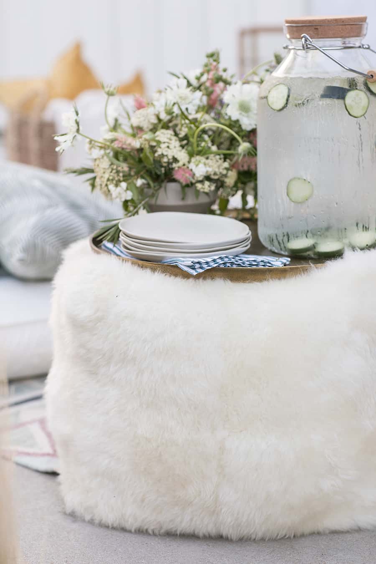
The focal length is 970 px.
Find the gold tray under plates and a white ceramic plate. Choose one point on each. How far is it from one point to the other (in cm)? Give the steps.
Gold tray under plates: at (224, 272), depth ≈ 134.2 cm
White ceramic plate: at (184, 228), depth ≈ 144.0 cm
Difference in the image plane ≈ 8.6 cm
Depth difference = 144.0 - 134.2 = 9.8 cm
Total distance = √(difference in the image plane² + depth difference²) = √(8.6² + 9.8²) = 13.0 cm
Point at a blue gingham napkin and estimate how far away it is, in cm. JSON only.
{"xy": [209, 261], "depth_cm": 133.8}
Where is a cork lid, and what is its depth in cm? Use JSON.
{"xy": [326, 26], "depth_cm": 136.6}
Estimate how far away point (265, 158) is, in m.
1.437
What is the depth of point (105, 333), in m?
1.347
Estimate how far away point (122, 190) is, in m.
1.518
